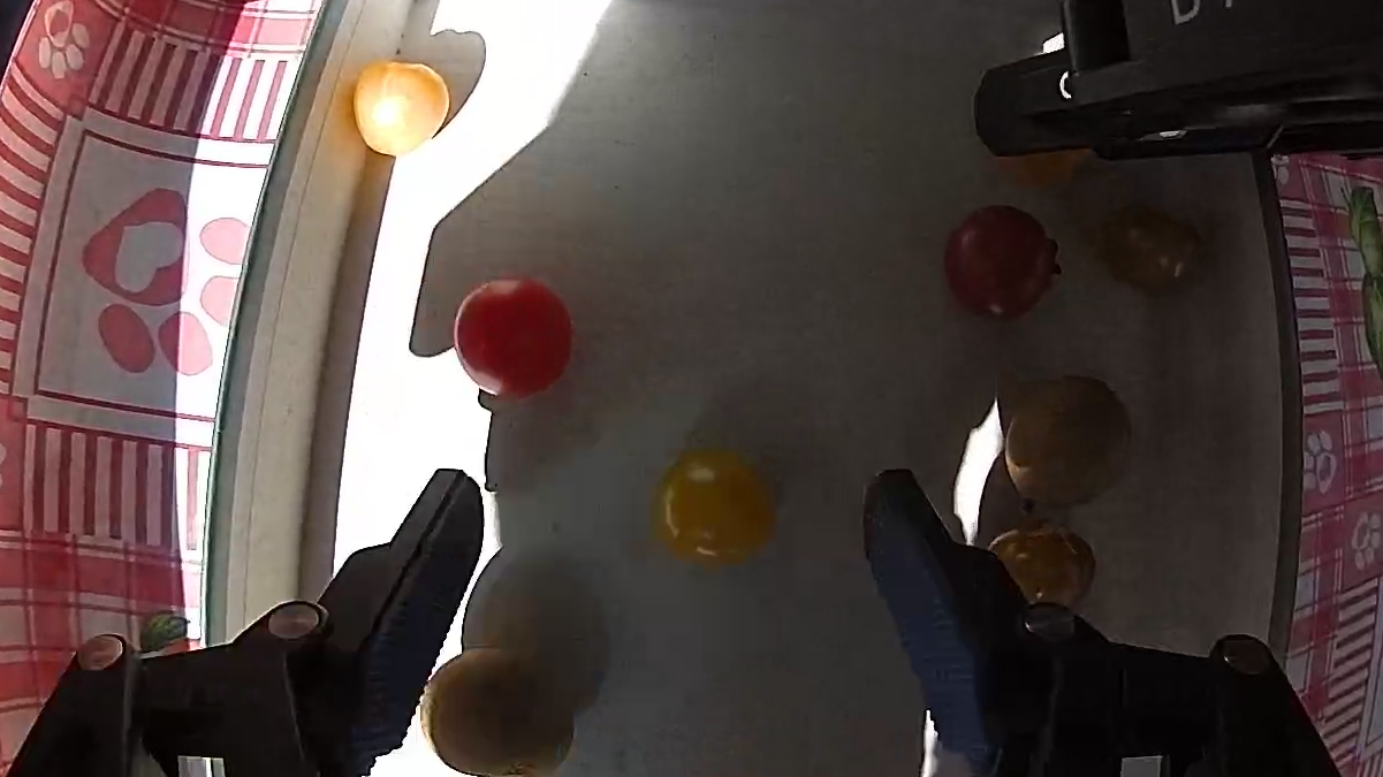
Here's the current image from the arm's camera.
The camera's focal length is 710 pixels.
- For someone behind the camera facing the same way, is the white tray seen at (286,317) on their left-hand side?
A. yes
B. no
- A. yes
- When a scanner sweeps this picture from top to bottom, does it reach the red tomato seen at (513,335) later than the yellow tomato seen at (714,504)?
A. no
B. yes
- A. no
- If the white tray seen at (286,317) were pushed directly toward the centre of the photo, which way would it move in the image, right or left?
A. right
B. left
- A. right
